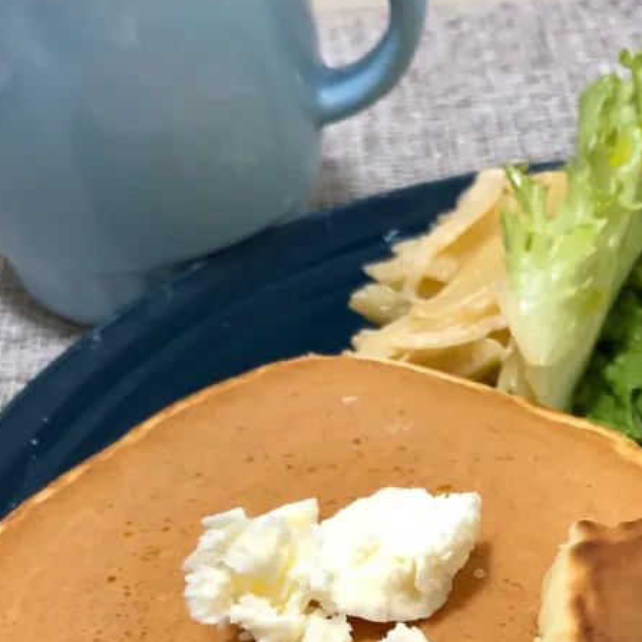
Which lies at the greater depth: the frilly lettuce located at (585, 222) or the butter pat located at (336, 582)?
The frilly lettuce.
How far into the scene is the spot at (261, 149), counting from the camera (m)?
0.412 m.
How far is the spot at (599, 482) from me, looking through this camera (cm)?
35.8 cm.
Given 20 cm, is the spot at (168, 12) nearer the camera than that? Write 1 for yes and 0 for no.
0
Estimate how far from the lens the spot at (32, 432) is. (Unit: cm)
38.5 cm.
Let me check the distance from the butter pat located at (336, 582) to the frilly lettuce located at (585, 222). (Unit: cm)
11.2 cm.
